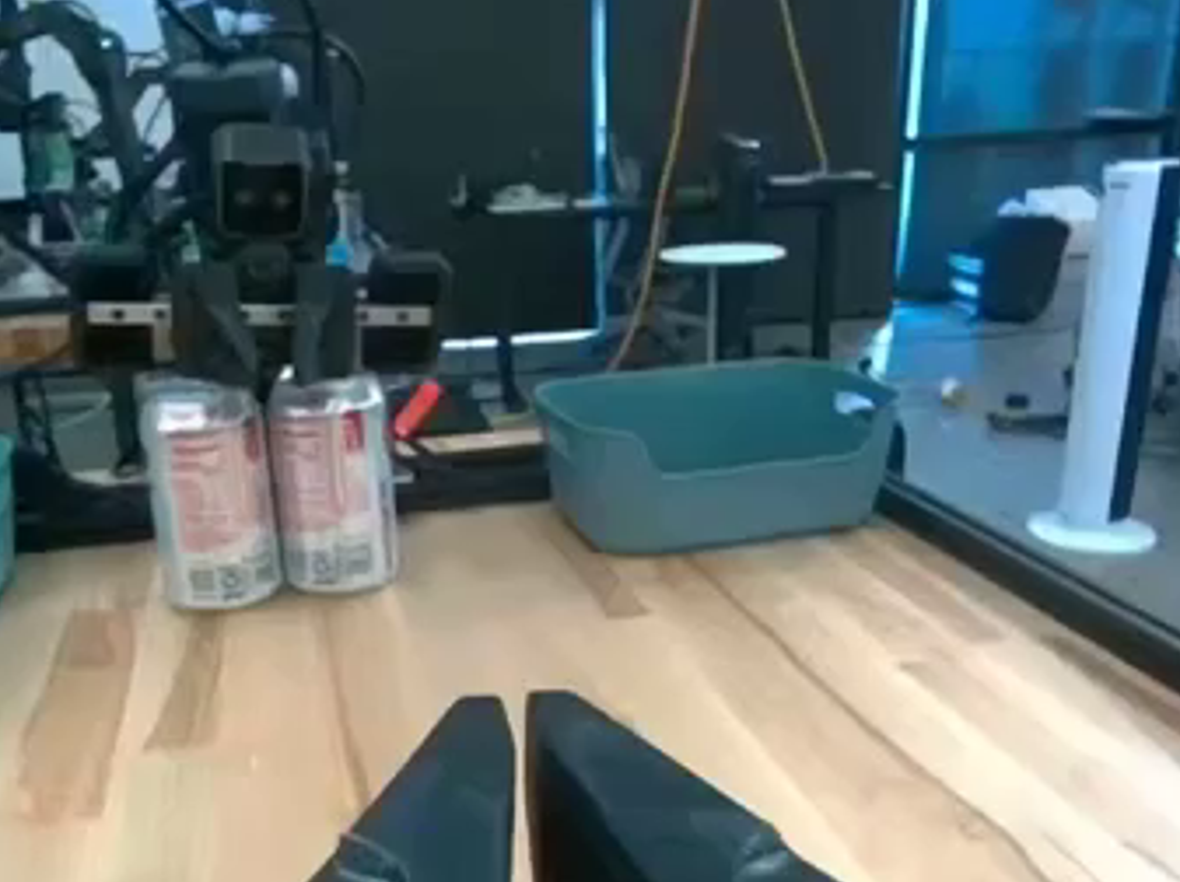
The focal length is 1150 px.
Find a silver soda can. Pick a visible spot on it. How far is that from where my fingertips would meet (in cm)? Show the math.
Where the fingertips would meet: at (545, 761), depth ≈ 10.9 cm
Silver soda can: at (323, 425), depth ≈ 59.0 cm
Ahead = object depth − fingertip depth = 59.0 − 10.9 = 48.1 cm
Right of the fingertips ≈ -6.7 cm
Down from the fingertips ≈ -9.2 cm
Straight-line distance = √(ahead² + right² + down²) = √(48.1² + (-6.7)² + (-9.2)²) = 49.4 cm
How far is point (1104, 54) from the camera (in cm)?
449.0
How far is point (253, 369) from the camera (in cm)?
52.3
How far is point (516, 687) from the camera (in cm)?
52.7
